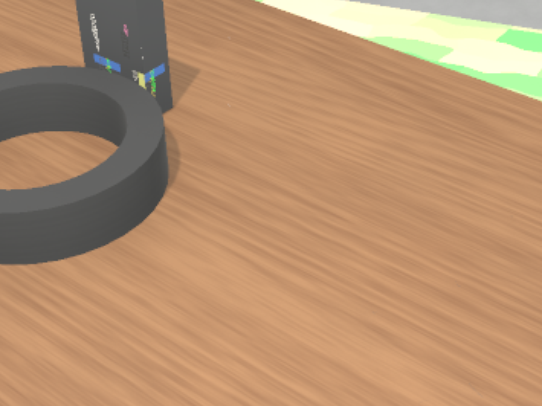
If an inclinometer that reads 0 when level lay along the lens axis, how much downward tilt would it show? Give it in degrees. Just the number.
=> 37
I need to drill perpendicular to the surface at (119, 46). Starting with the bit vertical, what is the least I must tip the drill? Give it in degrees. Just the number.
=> 90
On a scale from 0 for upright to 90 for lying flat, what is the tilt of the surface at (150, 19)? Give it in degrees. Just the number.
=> 0
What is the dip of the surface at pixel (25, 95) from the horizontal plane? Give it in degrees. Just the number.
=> 90
